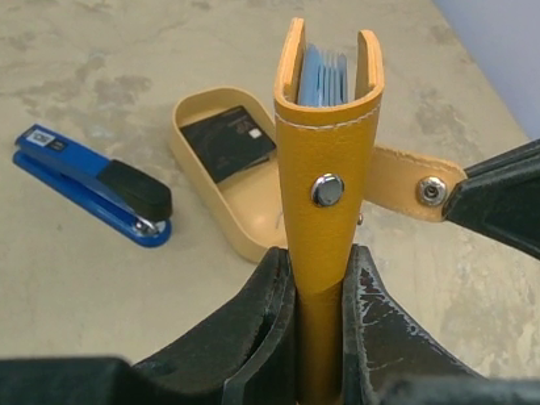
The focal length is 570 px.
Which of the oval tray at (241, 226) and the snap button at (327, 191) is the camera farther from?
the oval tray
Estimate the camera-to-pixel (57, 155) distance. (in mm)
505mm
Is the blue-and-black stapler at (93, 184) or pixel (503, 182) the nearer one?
pixel (503, 182)
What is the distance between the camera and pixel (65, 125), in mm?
570mm
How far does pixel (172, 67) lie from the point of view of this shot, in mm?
647mm
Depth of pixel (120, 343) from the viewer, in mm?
485mm
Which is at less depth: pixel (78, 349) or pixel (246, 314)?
pixel (246, 314)
